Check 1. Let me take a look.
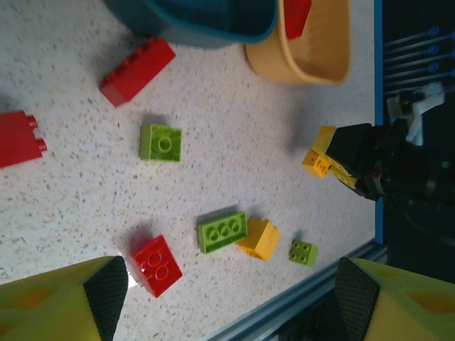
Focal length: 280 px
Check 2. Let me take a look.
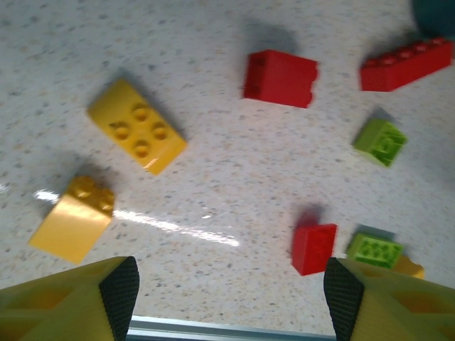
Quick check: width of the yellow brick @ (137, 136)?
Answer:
3.1 cm
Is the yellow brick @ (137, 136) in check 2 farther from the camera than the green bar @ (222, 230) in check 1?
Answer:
No
